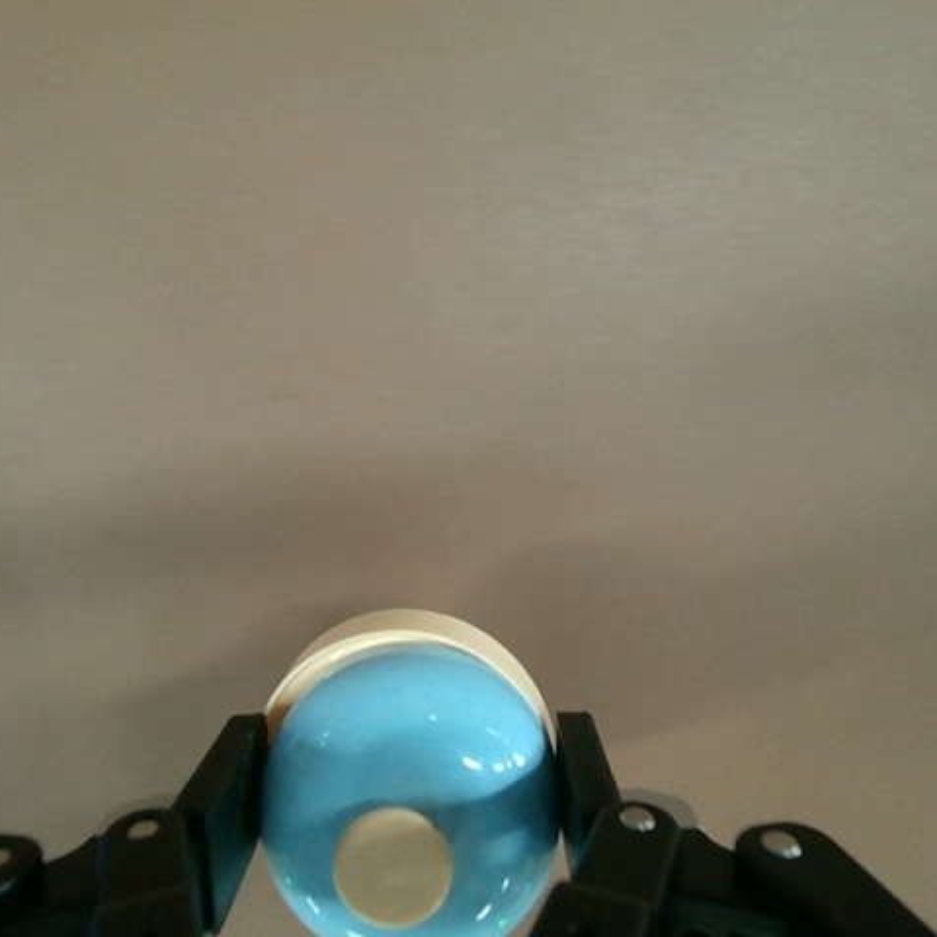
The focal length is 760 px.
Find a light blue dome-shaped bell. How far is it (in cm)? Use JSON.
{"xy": [408, 775], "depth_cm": 12.3}
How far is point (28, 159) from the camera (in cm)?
20.6
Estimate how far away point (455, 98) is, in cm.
20.5
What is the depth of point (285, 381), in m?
0.214
